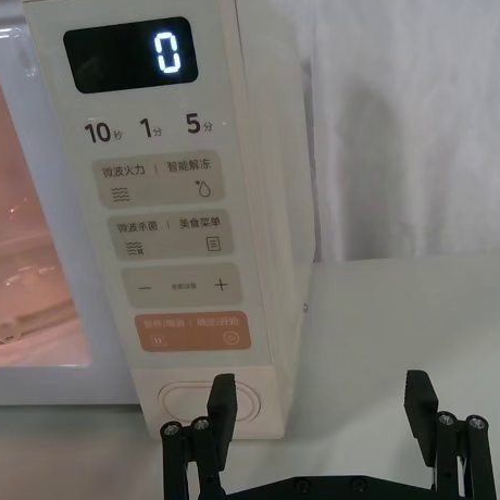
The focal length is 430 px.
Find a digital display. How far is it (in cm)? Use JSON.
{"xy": [130, 55], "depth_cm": 16.9}
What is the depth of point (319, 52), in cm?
47.9
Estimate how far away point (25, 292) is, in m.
0.37
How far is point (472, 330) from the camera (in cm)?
34.8
